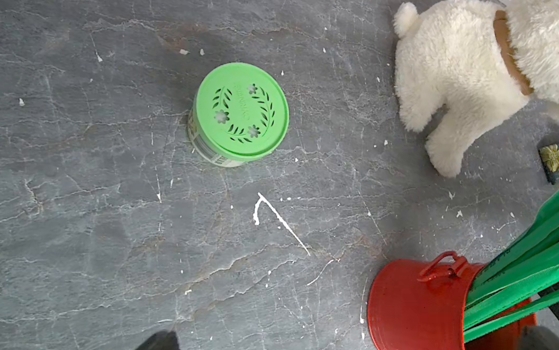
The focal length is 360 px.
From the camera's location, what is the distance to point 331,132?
0.348 meters

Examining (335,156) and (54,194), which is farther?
(335,156)

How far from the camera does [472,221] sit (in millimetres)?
411

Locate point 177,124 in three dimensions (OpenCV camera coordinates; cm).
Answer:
(-7.5, -3.8, 29.5)

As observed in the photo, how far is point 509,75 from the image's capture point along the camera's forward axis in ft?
0.993

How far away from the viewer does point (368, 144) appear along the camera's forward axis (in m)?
0.364

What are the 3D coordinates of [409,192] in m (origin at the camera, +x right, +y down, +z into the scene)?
(0.146, 0.018, 0.377)

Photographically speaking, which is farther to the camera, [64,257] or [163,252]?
[163,252]

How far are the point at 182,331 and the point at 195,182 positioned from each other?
10.0cm

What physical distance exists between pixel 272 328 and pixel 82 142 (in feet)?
0.617

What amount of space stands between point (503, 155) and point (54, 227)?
500mm

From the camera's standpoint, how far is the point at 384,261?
0.350 metres

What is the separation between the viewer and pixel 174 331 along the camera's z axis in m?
0.276

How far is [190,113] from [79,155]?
76 mm

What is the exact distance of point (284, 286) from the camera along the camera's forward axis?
1.012ft

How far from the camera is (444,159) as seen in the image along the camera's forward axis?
0.376 meters

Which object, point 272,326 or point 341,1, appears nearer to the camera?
point 272,326

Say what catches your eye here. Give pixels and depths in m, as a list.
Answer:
- green-lidded jar (241,115): 0.262 m
- white plush dog (531,57): 0.278 m
- red can (414,321): 0.276 m
